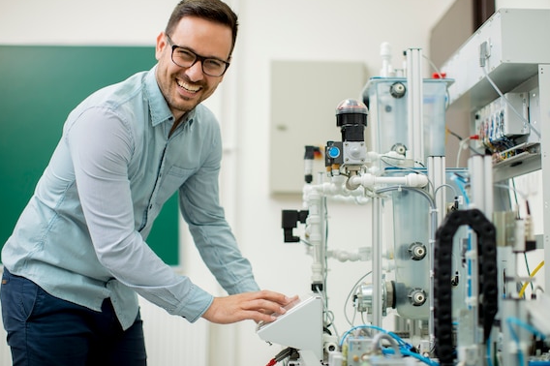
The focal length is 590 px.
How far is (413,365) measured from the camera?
1.02 metres

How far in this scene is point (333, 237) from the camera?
3.40 metres

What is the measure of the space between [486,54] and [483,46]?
3 centimetres

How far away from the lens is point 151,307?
10.5 ft

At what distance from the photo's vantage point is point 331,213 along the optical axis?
135 inches

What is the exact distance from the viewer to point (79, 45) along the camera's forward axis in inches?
134

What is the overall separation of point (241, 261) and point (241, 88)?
1758mm

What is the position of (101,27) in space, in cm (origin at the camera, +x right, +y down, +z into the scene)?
(-103, -92, 348)

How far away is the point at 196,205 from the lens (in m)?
1.96

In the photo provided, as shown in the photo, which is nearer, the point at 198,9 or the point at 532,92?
the point at 198,9

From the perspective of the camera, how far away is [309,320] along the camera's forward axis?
147 centimetres

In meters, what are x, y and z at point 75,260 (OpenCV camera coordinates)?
(-0.55, 0.21, 1.61)

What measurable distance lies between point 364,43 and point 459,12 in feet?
2.05

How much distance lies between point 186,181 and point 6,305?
2.15ft

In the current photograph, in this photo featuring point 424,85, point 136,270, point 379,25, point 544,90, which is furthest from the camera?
point 379,25

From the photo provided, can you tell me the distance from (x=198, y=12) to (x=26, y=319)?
93cm

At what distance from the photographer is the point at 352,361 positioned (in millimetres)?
1267

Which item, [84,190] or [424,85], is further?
[424,85]

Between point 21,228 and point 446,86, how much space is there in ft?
5.05

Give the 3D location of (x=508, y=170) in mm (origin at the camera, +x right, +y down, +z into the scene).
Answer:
(906, -47, 2259)

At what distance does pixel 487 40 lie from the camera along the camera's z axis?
2.03 m

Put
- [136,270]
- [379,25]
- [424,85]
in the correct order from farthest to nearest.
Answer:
[379,25] > [424,85] > [136,270]
